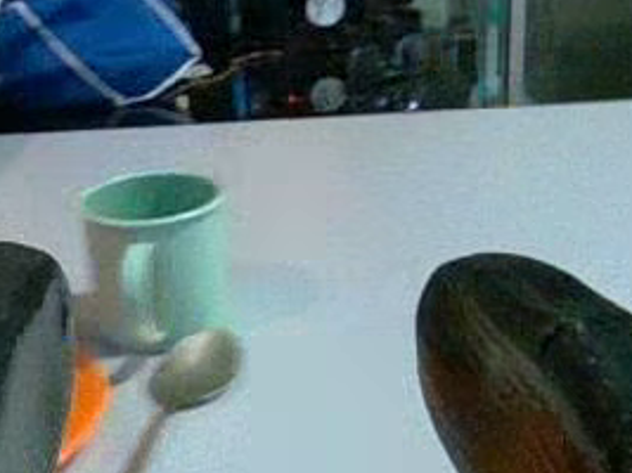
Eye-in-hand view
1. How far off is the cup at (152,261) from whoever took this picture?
Relative to the camera, the cup at (152,261) sits at a depth of 485 millimetres.
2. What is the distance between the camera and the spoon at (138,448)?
The spoon at (138,448) has a depth from the camera of 432 millimetres.
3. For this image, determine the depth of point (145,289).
Point (145,289) lies at roughly 487 millimetres from the camera.
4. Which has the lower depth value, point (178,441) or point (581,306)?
Out of point (178,441) and point (581,306), closest to the camera is point (581,306).
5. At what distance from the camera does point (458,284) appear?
The scene depth at point (458,284) is 98 millimetres.
